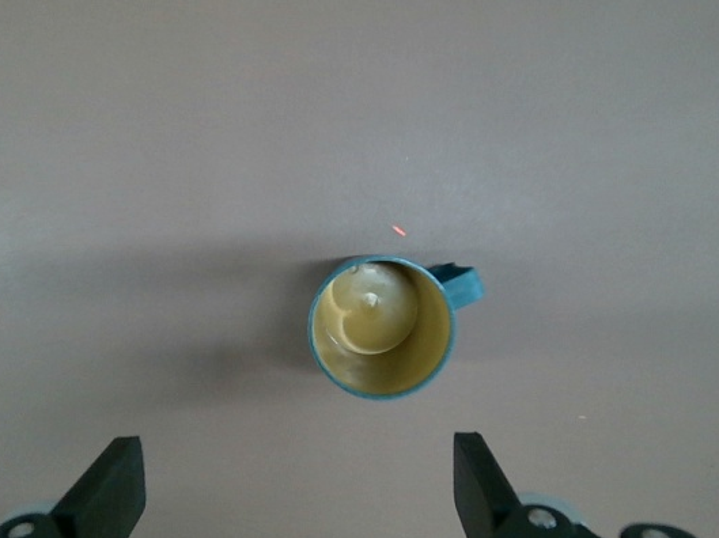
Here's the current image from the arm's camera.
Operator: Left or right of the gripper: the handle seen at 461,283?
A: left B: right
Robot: B
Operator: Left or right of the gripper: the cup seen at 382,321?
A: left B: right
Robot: B
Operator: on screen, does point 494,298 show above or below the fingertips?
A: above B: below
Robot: A
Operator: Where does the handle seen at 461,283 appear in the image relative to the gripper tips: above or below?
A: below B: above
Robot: B
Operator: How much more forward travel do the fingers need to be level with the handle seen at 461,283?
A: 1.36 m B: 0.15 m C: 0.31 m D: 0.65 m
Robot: B
